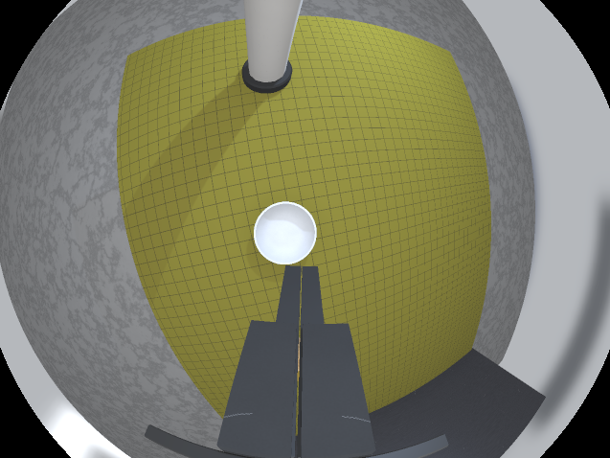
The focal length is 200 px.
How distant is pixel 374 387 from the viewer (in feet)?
1.435

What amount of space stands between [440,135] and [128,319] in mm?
1953

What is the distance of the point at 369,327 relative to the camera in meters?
0.396

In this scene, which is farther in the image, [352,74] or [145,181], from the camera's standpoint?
[352,74]

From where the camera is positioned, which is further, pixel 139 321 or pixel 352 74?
pixel 139 321

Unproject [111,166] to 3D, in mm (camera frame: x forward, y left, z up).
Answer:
(868, 1280, 415)

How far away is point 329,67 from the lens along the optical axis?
1.029 feet

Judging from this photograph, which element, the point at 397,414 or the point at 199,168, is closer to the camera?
the point at 199,168

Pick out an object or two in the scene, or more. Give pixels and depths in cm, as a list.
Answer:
- bowl (284, 233): 33.2 cm

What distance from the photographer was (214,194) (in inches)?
12.03

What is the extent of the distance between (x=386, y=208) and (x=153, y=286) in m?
0.468

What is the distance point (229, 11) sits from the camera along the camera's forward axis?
2.803 ft

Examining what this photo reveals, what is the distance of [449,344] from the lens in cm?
48.8

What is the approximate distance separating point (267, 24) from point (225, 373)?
59.1cm

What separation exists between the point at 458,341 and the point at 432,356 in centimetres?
13.7

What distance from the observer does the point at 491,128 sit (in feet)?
4.880

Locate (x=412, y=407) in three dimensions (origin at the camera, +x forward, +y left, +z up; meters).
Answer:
(0.423, -0.356, -0.593)

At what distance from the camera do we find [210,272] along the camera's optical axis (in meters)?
0.318
